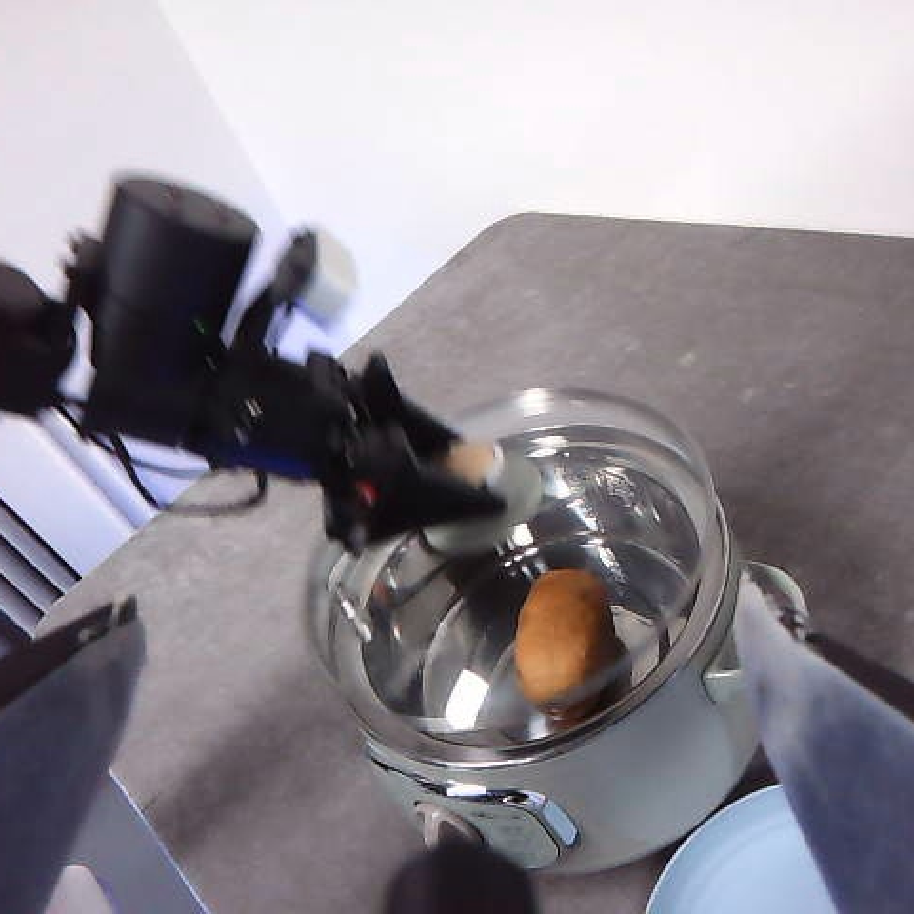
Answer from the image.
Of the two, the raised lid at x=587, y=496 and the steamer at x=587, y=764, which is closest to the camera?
steamer
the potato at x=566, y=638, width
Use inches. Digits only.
2.5
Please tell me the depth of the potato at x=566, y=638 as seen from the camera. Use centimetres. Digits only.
47.2
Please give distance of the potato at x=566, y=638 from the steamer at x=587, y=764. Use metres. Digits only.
0.082
